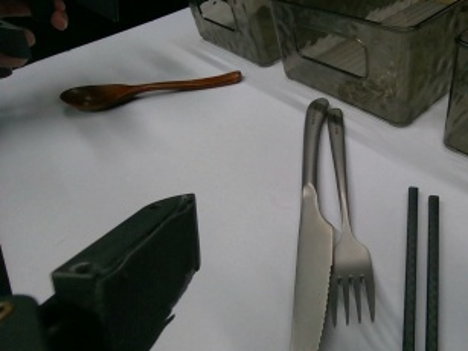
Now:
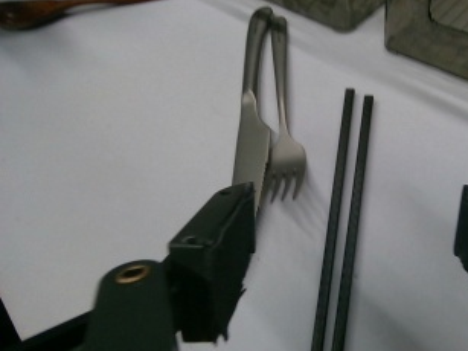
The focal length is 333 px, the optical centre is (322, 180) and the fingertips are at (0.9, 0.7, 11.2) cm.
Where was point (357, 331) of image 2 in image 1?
out of view
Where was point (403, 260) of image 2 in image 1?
out of view
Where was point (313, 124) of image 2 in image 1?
[376, 224]
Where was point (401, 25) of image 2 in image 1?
[459, 122]
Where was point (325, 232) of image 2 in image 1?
out of view
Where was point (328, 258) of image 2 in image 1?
out of view
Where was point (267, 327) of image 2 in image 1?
out of view
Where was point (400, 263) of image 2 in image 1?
out of view
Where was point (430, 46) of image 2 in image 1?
out of view
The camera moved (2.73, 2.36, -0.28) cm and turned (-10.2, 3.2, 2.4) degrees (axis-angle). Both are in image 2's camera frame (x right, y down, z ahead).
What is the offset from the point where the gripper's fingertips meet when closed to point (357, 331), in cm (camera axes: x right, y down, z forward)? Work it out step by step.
Same point in image 1: out of view, so can't triangulate
Depth by eye ≈ 13.6 cm
Right of the camera = (x - centre x) × depth / focal length = (357 - 322) × 13.6 / 333 = 1.4 cm
Down from the camera = (y - centre y) × depth / focal length = (331 - 180) × 13.6 / 333 = 6.2 cm
Offset = (right, down, depth) - fingertips = (1.4, 6.2, 13.6) - (0.9, 0.7, 11.2) = (0.5, 5.5, 2.4) cm
Is that point where the fingertips would close? no
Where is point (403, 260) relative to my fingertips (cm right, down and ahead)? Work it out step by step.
Same point in image 1: out of view, so can't triangulate
Depth by eye ≈ 15.0 cm
Right of the camera = (x - centre x) × depth / focal length = (403 - 322) × 15.0 / 333 = 3.6 cm
Down from the camera = (y - centre y) × depth / focal length = (260 - 180) × 15.0 / 333 = 3.6 cm
Offset = (right, down, depth) - fingertips = (3.6, 3.6, 15.0) - (0.9, 0.7, 11.2) = (2.7, 2.9, 3.8) cm
Is that point where the fingertips would close? no
